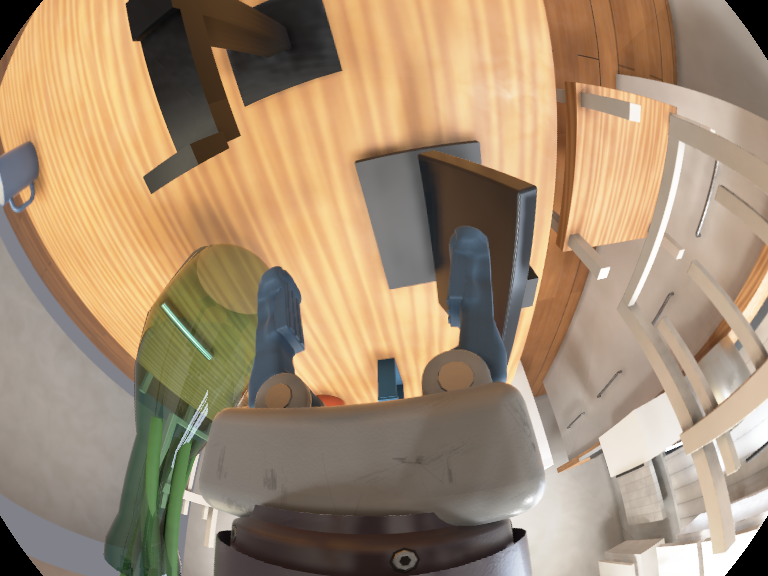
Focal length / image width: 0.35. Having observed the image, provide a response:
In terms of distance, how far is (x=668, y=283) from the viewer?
68.4cm

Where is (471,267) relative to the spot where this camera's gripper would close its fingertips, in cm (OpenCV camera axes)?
(3.8, 0.4, -2.9)

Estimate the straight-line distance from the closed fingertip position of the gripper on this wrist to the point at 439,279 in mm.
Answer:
160

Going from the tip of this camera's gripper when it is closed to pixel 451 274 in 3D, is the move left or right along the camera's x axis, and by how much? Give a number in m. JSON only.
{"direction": "right", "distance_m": 0.031}

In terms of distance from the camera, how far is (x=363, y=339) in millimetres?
423

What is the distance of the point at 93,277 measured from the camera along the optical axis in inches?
12.43

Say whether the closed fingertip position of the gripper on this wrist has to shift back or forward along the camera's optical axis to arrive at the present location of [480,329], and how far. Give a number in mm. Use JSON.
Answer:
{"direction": "back", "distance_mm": 48}

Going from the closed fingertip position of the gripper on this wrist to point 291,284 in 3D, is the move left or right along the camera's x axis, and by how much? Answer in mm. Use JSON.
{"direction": "left", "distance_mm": 36}

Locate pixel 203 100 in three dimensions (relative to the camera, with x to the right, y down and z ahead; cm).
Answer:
(-7.0, -7.3, 6.9)

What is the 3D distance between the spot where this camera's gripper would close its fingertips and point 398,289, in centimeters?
23.4

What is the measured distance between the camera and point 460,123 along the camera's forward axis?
21.8cm

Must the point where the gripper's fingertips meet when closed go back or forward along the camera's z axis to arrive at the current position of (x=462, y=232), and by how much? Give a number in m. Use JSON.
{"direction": "back", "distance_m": 0.020}

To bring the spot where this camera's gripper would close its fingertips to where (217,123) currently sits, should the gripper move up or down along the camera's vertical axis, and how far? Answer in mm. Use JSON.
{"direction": "up", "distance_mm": 54}

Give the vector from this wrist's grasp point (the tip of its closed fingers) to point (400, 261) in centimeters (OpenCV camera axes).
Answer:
(2.5, -1.9, 18.4)

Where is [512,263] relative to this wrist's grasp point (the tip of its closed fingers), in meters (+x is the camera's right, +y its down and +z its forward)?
(0.081, -0.003, 0.021)

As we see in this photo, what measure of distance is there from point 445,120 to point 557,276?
4.909 ft

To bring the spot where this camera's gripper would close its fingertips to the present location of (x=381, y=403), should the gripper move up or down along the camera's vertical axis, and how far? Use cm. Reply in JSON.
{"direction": "down", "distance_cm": 3.4}

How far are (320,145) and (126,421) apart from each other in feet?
17.231

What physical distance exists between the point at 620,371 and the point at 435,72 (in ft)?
5.426

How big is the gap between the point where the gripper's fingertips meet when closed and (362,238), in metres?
0.187
